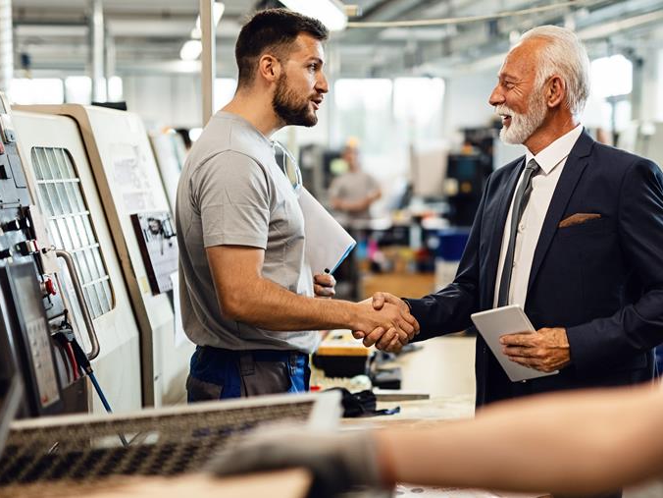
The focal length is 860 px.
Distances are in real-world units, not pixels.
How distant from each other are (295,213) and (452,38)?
9.87 metres

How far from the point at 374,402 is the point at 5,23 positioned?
220 centimetres

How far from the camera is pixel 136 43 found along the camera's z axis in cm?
1373

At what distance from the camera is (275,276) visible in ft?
7.02

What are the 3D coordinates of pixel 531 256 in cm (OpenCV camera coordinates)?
(49, 2, 211)

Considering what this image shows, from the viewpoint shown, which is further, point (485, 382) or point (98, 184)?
point (98, 184)

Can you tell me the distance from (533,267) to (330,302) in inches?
19.8

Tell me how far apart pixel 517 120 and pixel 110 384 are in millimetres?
1431

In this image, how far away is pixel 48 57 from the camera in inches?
576

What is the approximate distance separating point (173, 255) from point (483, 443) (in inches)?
103

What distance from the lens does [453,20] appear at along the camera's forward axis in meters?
3.33

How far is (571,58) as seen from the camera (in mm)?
2212

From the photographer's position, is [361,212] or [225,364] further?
[361,212]

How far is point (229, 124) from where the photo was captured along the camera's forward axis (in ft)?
7.14

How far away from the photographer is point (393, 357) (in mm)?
3592

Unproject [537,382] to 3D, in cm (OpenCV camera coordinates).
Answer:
(51, 33, 210)

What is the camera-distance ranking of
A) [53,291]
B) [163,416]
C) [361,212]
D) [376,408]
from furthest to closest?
[361,212] → [376,408] → [53,291] → [163,416]

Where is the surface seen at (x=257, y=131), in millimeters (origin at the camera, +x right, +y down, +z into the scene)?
(-192, -306, 2245)

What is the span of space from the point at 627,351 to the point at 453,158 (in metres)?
6.70

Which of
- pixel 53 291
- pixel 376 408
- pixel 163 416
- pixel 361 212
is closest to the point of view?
pixel 163 416

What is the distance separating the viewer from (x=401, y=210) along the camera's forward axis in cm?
1197

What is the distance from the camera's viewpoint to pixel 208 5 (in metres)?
2.73
